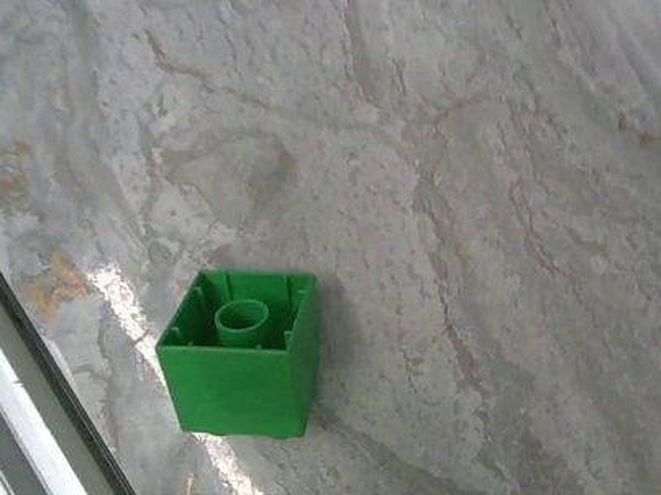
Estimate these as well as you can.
point x=494, y=56 camera distance = 18.5 cm
estimated depth of point x=246, y=123 = 19.3 cm
point x=487, y=204 depth (from camera) = 17.6 cm
point x=268, y=448 distance from lens = 17.2 cm
point x=107, y=233 range from camera = 19.3 cm
camera-to-point x=387, y=431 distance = 16.7 cm
measured depth of point x=487, y=435 = 16.2 cm
Distance (point x=268, y=448, point x=487, y=204) = 9.0 cm
